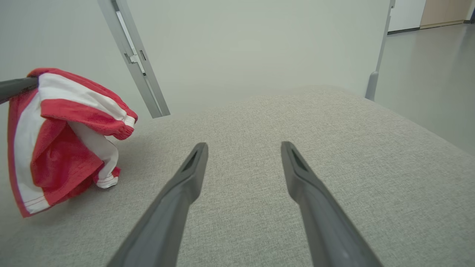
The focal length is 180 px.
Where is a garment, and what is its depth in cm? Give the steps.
Location: (62, 148)
Opposite edges: (43, 68), (87, 188)
Size in the image = sqrt((87 - 43)^2 + (188 - 68)^2) = 128 px
Physical size ≈ 16.5 cm
Distance = focal length * physical size / size in the image = 180 * 16.5 / 128 = 23.2 cm
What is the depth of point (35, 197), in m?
0.190
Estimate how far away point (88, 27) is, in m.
0.571
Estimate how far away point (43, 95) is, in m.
0.190
